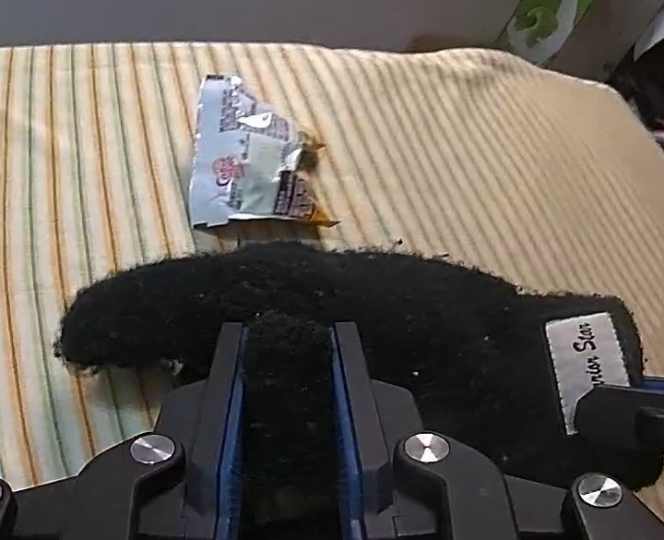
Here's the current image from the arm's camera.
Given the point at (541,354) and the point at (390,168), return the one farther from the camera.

point at (390,168)

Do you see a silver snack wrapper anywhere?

Yes.

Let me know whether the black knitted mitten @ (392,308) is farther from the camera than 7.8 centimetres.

Yes.

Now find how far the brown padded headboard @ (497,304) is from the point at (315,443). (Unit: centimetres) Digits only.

Not in view.

